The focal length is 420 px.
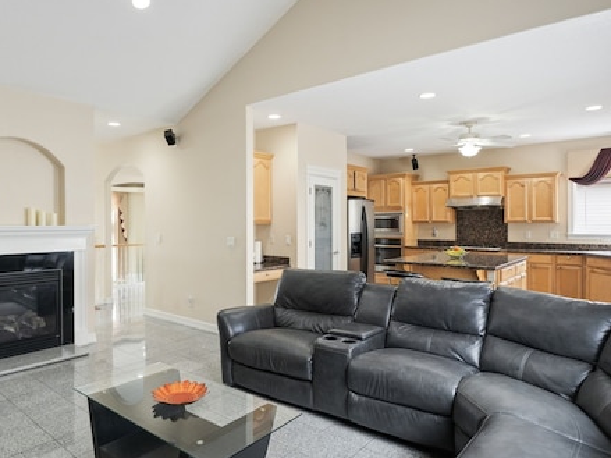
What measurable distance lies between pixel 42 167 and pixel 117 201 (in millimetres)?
6610

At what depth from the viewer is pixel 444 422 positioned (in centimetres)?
256

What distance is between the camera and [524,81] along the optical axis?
4313 millimetres

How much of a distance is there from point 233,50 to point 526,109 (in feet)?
11.9

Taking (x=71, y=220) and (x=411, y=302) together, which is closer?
(x=411, y=302)

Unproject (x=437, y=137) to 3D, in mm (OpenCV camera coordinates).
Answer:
(2093, -1473, 6898)

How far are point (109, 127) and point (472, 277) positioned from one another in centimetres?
532

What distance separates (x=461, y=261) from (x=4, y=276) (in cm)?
528

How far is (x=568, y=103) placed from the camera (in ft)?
16.7

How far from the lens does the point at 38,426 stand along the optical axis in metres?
2.86

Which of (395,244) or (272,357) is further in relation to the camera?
(395,244)

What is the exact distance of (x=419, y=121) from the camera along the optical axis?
5.89 meters

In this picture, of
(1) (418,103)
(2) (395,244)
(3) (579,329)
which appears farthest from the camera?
(2) (395,244)

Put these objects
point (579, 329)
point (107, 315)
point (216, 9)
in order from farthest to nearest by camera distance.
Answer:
1. point (107, 315)
2. point (216, 9)
3. point (579, 329)

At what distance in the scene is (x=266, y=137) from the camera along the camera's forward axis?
6.14 m

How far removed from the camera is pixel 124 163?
6.74 m

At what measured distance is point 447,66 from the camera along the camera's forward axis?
3.86 metres

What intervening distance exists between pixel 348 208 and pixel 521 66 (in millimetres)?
3415

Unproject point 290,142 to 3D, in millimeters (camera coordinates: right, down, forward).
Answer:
(-228, -1206, 5874)

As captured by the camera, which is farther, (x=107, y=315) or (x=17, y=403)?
(x=107, y=315)

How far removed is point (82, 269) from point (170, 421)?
3.36 m

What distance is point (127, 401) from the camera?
90.2 inches

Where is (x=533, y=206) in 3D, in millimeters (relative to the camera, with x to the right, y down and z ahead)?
(3946, -392, 7645)
